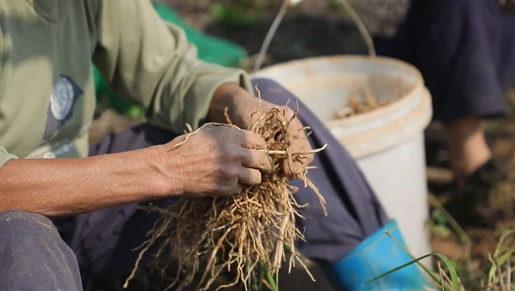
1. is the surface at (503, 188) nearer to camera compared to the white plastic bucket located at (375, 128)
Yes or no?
No
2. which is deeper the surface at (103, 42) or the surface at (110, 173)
surface at (103, 42)
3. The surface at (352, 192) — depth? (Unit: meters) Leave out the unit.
1.32
